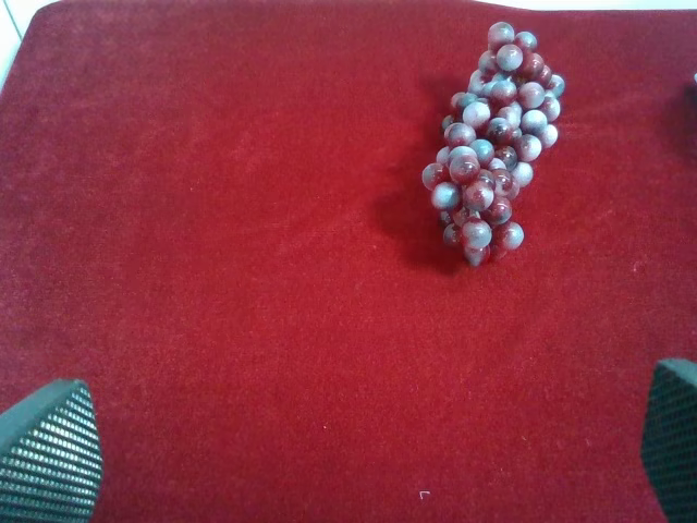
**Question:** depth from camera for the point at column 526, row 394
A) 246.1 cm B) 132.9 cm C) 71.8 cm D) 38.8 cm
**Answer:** D

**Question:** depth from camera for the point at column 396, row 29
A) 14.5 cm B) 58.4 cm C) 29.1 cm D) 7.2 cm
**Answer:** B

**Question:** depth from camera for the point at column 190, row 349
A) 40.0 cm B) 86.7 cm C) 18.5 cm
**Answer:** A

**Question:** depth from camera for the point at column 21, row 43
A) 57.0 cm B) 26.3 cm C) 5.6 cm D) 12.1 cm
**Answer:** A

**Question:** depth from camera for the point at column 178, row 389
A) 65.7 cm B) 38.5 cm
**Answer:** B

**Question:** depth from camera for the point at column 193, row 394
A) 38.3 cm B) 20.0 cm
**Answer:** A

